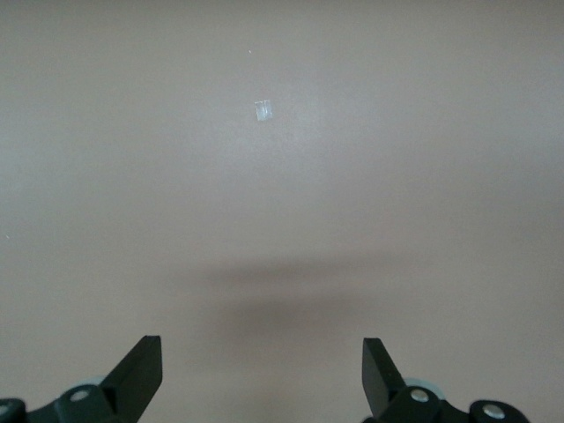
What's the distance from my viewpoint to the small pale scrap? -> 53.9 centimetres
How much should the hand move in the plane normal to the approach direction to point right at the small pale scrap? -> 2.5 centimetres to the left; 20.1 centimetres up
